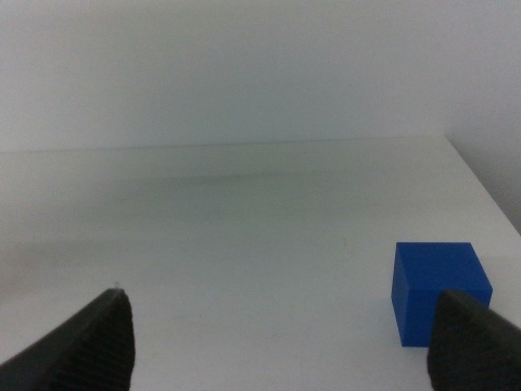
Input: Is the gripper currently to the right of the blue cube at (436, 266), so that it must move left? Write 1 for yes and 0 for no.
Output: 0
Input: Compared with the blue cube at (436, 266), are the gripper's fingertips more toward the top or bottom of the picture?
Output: bottom
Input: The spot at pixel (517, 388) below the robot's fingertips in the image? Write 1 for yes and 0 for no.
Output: 1
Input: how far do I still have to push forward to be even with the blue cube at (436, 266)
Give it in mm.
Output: approximately 191 millimeters
